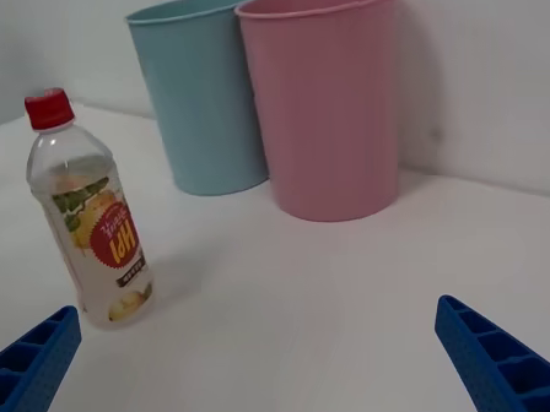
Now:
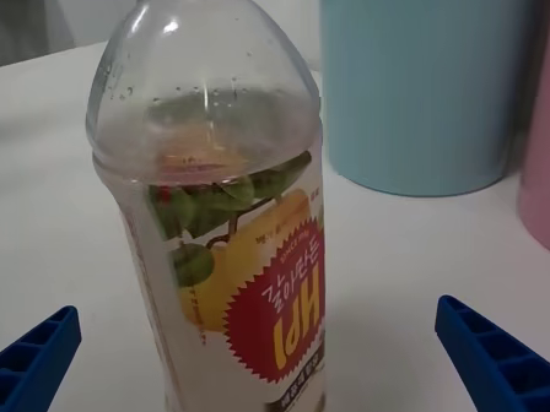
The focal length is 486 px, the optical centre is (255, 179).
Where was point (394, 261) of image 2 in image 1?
[202, 229]
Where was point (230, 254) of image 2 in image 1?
[85, 216]
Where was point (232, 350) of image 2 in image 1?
[96, 256]
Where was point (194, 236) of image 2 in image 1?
[71, 211]
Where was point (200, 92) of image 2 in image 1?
[64, 162]
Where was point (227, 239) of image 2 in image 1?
[83, 210]
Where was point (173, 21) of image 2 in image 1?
[53, 140]
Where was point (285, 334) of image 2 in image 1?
[116, 247]
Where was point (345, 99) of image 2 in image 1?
[172, 146]
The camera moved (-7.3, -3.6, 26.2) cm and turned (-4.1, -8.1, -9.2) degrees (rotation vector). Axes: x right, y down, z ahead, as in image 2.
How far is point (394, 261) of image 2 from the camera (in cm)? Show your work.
Same point in image 1: (202, 229)
Lens distortion: small
With the camera's turn undone = (202, 229) rotated by (4.1, 8.1, 9.2) degrees = (266, 190)
Parallax in x = 266 − 394 = -128 px
Pixels from centre = 266 − 255 = 11 px
Depth = (focal length × move right − pixels from centre × move ahead) / parallax = (486 × (-7.3) − 11 × 26.2) / (-128) = (-3547.8 − 288.2) / (-128) = -3836 / (-128) = 30.0 cm
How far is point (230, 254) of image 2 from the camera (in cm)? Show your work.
Same point in image 1: (85, 216)
Lens distortion: small
With the camera's turn undone = (85, 216) rotated by (4.1, 8.1, 9.2) degrees = (158, 159)
Parallax in y = 159 − 254 = -95 px
Pixels from centre = 159 − 179 = -20 px
Depth = (focal length × move down − pixels from centre × move ahead) / parallax = (486 × (-3.6) − (-20) × 26.2) / (-95) = (-1749.6 − (-524)) / (-95) = -1225.6 / (-95) = 12.9 cm
